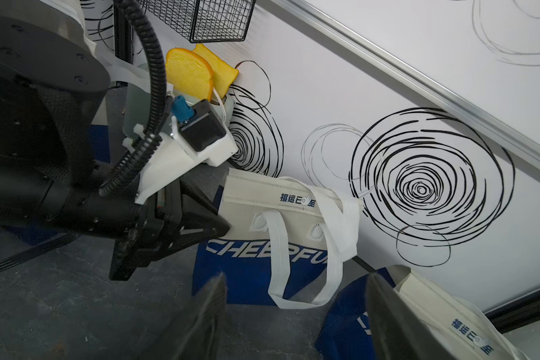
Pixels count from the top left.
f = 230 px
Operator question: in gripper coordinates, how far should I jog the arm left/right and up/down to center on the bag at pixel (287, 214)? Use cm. 1.3 to the left / 10.6 down
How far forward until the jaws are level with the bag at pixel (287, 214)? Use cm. 16.9
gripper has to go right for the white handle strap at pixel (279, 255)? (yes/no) no
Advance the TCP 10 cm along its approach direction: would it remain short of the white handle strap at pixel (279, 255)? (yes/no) yes
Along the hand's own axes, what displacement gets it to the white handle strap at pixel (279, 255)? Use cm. 2.2 to the left / 13.4 down / 13.3 forward
